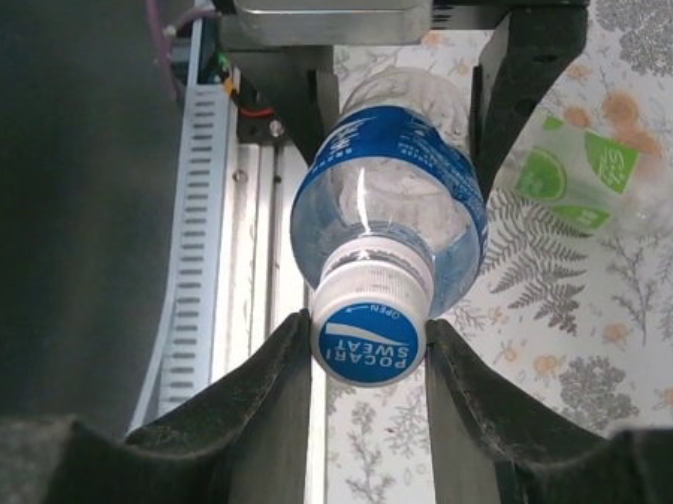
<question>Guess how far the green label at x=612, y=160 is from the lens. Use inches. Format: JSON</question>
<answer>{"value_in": 16.8}</answer>
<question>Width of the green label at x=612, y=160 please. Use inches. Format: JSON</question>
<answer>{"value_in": 1.3}</answer>
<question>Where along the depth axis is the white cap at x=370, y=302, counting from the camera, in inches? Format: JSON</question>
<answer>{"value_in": 5.4}</answer>
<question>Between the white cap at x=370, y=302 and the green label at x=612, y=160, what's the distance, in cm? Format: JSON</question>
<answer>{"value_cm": 34.4}</answer>
